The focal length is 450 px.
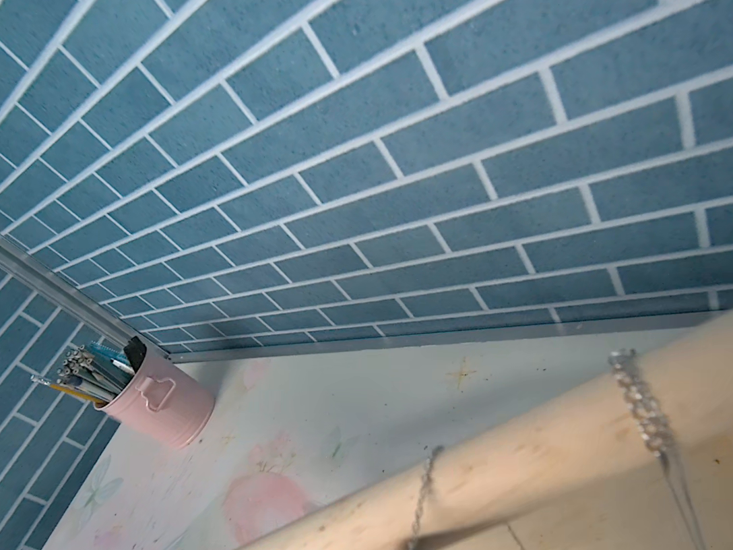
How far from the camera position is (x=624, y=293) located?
0.37 m

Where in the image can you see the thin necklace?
(423, 490)

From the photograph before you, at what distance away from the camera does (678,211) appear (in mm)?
301

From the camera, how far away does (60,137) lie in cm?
49.8

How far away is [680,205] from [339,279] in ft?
1.06

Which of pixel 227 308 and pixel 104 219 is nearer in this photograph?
pixel 104 219

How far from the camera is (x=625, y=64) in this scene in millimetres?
251

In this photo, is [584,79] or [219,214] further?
[219,214]

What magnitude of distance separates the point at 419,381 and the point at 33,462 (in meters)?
0.69

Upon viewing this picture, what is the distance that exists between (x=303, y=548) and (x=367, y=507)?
0.060 ft

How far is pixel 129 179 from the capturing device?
508mm

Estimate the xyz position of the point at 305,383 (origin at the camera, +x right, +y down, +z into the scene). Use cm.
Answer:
(-7.4, 12.9, 56.4)

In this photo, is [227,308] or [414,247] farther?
[227,308]

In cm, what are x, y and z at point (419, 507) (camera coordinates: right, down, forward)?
(1.1, 4.5, 9.1)

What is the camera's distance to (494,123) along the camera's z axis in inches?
12.03

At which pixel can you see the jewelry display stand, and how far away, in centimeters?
[512,476], 8.7 centimeters

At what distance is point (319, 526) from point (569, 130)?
10.73 inches

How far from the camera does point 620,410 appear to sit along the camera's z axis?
0.08 m

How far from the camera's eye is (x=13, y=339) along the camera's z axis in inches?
29.97
